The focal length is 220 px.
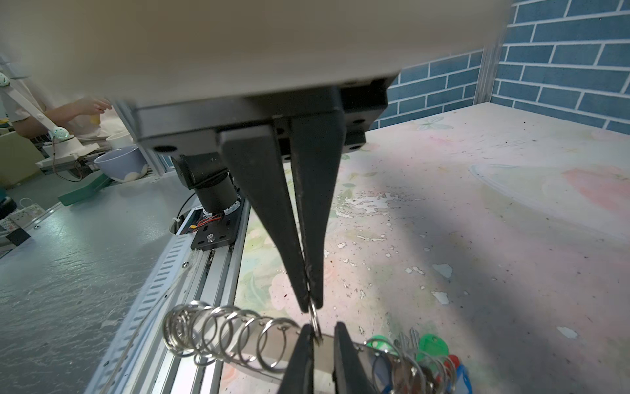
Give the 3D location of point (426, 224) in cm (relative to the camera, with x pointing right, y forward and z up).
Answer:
(15.1, 31.8, -2.5)

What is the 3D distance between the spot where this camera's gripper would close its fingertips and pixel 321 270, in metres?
0.025

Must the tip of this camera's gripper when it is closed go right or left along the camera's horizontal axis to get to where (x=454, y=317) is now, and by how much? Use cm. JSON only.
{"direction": "right", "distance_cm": 12.9}

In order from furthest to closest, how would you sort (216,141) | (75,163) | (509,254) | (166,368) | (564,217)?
(75,163)
(564,217)
(509,254)
(166,368)
(216,141)

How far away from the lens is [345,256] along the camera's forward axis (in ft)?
0.973

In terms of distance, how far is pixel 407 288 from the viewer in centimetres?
24.6

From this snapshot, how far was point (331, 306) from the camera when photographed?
9.61 inches

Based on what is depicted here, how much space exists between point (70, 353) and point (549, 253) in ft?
1.819

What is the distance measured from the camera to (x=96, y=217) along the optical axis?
20.30 inches

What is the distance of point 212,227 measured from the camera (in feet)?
1.259

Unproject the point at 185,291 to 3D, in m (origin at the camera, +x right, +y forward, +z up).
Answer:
(-0.180, 0.296, -0.107)

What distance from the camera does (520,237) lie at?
273 mm

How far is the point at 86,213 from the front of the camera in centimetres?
54.2

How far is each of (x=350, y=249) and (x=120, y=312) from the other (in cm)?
30.9

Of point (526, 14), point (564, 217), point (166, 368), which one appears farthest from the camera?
point (526, 14)

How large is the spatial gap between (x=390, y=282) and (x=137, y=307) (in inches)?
12.75

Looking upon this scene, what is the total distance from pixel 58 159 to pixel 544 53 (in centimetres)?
169.9

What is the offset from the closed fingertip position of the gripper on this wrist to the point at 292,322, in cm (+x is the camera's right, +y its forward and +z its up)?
(-1.3, 1.6, -0.4)

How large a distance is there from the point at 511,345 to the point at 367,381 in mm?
203

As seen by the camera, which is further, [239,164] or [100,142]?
[100,142]

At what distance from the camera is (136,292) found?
30.9cm

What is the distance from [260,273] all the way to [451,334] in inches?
8.83

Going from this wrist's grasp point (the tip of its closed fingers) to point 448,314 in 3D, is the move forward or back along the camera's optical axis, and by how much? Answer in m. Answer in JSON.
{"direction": "forward", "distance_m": 0.122}

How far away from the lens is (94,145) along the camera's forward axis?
1.000 m

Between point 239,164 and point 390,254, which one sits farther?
point 390,254

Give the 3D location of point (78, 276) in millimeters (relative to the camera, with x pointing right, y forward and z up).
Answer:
(-390, 357, -107)

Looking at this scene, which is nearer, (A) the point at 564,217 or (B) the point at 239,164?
(B) the point at 239,164
